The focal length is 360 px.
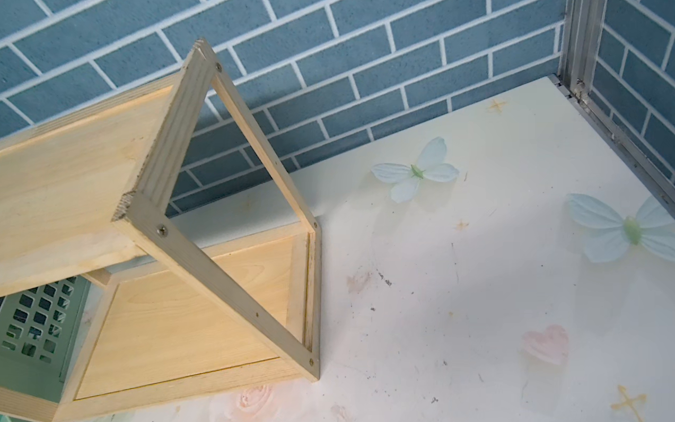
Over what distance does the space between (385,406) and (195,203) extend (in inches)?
18.25

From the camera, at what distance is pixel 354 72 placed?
1.656 feet

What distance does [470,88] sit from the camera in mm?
533

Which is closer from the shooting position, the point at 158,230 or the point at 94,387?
the point at 158,230

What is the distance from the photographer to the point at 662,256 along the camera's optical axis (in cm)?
29.5

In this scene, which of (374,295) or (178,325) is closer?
(374,295)

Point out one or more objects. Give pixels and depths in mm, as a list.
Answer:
- wooden shelf (23, 205): 281 mm

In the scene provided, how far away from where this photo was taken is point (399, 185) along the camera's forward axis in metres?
0.469

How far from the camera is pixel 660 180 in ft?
1.283

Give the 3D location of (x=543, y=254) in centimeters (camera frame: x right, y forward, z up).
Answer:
(20.7, 33.8, -4.1)

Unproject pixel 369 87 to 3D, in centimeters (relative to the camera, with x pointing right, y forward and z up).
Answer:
(5.0, 51.9, 15.9)

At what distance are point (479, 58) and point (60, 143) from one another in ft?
1.593

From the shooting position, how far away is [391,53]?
1.616 feet

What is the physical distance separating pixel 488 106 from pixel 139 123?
425 mm

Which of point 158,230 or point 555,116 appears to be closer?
point 158,230

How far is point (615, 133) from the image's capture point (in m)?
0.450

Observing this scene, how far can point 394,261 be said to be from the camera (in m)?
0.397

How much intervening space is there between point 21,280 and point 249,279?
228 mm
